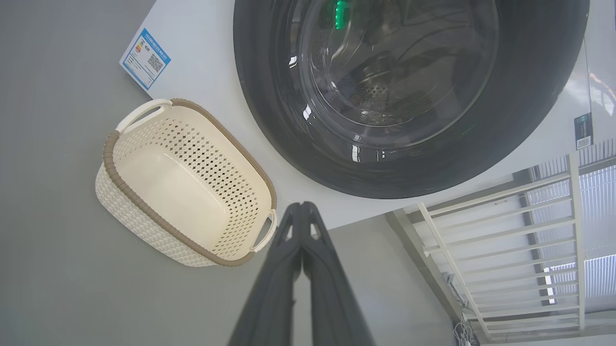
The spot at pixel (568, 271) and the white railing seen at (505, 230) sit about 36.2 centimetres from each other.
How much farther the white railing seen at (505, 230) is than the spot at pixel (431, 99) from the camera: 89.0 centimetres.
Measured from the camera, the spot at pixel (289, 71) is 38.6 centimetres away.
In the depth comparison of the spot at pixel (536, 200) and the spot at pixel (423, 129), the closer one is the spot at pixel (423, 129).
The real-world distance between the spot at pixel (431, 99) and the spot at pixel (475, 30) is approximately 10.9 centimetres.
